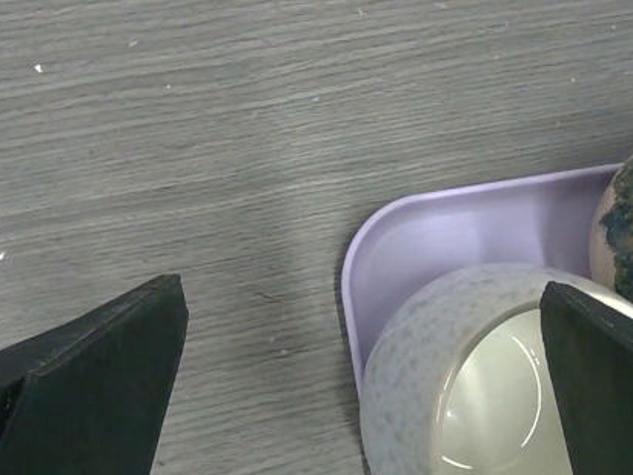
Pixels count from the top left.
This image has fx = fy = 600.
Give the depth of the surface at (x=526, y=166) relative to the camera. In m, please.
about 0.246 m
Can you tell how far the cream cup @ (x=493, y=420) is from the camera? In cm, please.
about 22.4 cm
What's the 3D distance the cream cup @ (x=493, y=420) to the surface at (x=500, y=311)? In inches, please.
about 3.6 in
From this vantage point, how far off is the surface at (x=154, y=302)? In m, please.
about 0.130 m
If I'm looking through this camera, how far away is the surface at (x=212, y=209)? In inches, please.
about 9.3 in
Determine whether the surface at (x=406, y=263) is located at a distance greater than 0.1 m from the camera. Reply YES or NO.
YES
